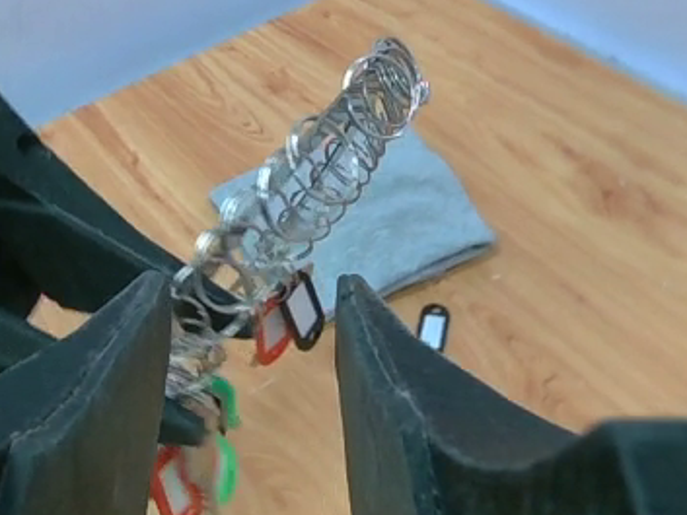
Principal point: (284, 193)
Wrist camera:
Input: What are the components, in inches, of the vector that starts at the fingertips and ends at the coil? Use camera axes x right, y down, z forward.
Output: (0.1, -0.5, 1.1)
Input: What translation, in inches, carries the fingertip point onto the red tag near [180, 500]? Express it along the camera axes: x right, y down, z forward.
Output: (-0.9, 2.5, 2.3)
